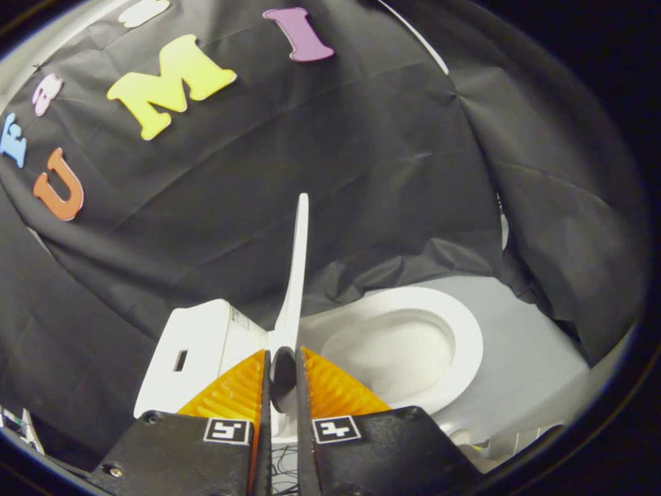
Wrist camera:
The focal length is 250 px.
Quick one: depth of pixel <234, 290>? (in mm)
=> 1156 mm.
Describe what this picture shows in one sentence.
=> A gripper with orange fingers points towards a white toilet with its lid raised, in front of a black cloth backdrop decorated with colourful letters.
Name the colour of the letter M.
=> Yellow
How far away from the viewer does pixel <436, 138> sit? (in mm)
=> 791 mm or so.
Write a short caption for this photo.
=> A gripper reaches towards a toilet in front of a black backdrop with bright letters.
